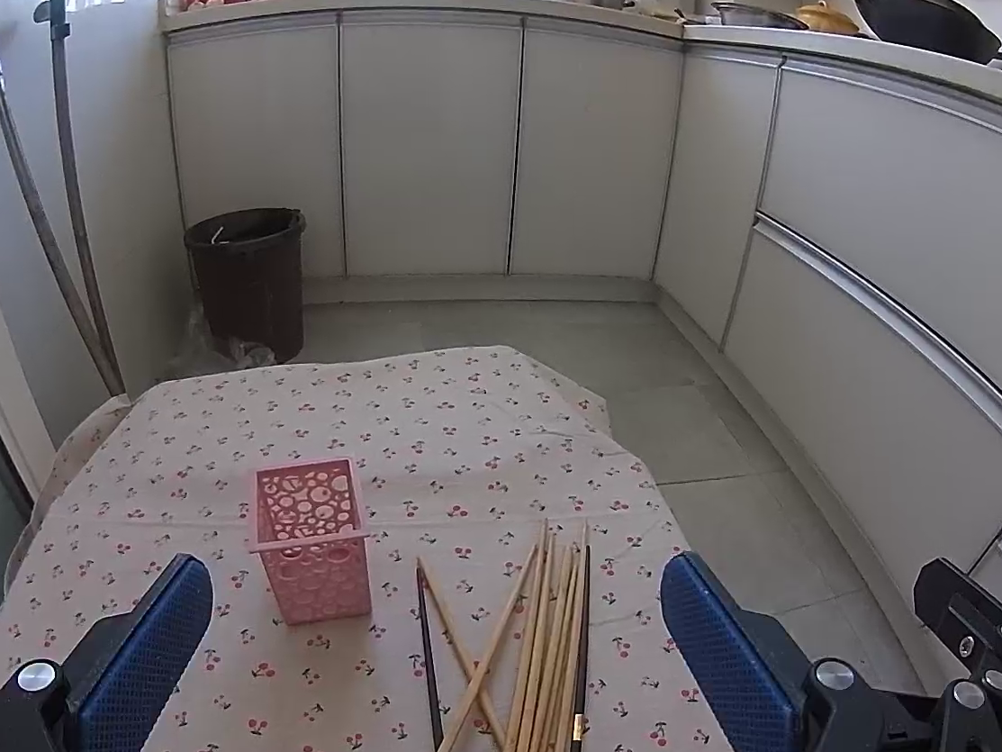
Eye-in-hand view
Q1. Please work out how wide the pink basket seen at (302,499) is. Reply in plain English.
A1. Around 7.3cm, I'd say.

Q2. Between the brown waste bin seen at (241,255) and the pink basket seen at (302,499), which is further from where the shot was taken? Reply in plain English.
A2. Farther: the brown waste bin

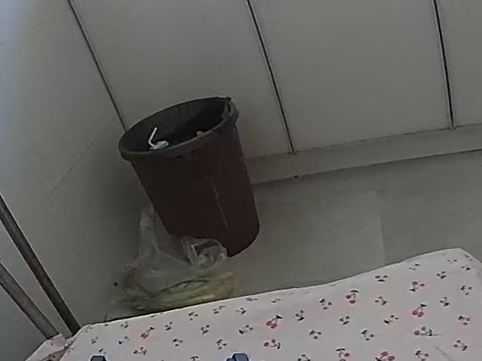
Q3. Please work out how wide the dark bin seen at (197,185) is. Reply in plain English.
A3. Around 21.5cm, I'd say.

